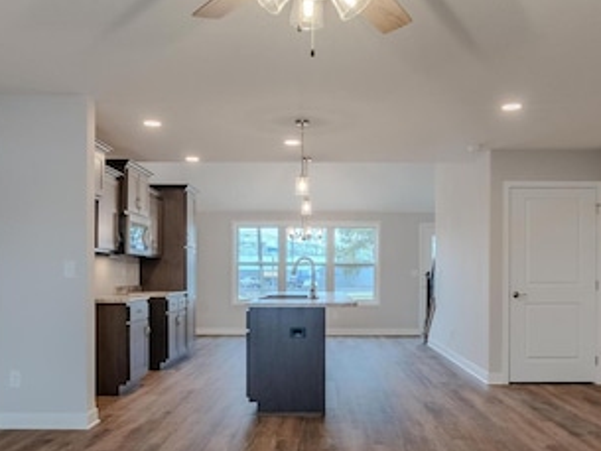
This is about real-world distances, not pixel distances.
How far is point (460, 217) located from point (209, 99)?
389cm

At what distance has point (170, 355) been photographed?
22.1 ft

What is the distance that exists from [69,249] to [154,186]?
3.93m

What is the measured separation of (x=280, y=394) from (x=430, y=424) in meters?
1.23

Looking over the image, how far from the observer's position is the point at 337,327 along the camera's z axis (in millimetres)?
10077

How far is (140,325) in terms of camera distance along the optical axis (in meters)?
5.67

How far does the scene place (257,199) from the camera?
1006cm

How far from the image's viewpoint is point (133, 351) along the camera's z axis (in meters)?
5.33

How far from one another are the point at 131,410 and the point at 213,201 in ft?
19.6

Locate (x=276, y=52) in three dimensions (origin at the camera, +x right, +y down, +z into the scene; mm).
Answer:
(-124, -979, 3330)

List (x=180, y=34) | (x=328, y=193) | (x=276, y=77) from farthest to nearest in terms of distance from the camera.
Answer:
1. (x=328, y=193)
2. (x=276, y=77)
3. (x=180, y=34)

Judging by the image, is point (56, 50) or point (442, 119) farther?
point (442, 119)

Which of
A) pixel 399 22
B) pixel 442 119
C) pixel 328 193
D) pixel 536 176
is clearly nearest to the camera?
pixel 399 22

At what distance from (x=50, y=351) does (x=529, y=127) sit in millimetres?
4287

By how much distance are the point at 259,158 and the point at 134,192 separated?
60.6 inches

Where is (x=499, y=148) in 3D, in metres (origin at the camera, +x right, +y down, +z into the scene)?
(2.05, -0.76, 5.64)

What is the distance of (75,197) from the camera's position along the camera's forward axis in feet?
13.5

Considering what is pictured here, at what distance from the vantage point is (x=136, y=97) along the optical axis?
422cm

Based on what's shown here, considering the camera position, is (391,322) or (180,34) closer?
(180,34)

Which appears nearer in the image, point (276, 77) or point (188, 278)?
point (276, 77)

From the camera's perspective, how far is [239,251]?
10375 millimetres

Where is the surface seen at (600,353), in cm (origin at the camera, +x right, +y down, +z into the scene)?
(311, 133, 537)

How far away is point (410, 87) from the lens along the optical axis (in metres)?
3.87
